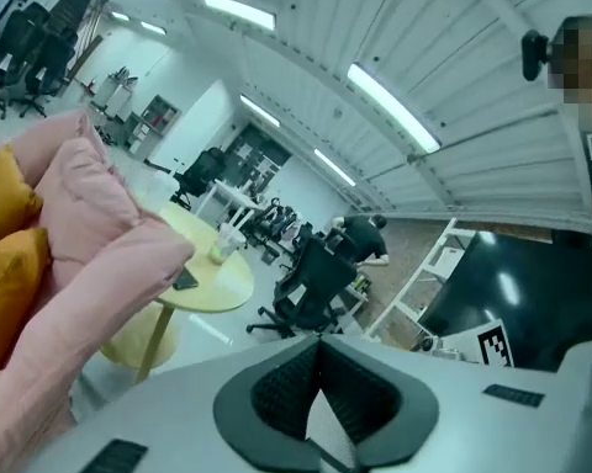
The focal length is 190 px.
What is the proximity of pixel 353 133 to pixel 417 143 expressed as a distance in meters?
1.361

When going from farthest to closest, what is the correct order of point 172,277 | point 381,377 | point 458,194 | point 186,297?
point 458,194, point 186,297, point 172,277, point 381,377

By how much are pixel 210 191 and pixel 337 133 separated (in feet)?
8.597

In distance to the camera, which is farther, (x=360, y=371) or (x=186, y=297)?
(x=186, y=297)

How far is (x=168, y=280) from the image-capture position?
220 mm

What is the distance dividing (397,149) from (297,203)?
2.640m

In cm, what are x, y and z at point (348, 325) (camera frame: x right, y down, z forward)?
(80.3, 140.7, 263.6)

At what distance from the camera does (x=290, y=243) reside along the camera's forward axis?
4.458m

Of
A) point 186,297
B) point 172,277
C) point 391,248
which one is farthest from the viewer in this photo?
point 391,248

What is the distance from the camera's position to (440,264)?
4.186ft

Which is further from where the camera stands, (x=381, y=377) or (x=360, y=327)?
(x=360, y=327)

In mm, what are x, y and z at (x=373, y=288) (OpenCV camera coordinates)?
(1284, 879, 2863)

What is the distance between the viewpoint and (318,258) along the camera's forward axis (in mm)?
1379

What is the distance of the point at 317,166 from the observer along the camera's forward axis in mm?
4421

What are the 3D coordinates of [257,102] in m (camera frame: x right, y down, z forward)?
(-0.929, -3.013, 3.741)

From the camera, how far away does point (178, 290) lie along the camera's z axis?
0.377 m

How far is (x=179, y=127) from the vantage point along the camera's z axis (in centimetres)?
330.6

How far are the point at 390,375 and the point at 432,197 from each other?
381.2 cm

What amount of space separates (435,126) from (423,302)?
2158 millimetres

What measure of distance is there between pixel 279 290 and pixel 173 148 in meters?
3.984

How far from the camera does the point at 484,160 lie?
57.15 inches

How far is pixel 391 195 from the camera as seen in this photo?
3.983m

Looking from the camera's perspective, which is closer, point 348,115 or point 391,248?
point 348,115
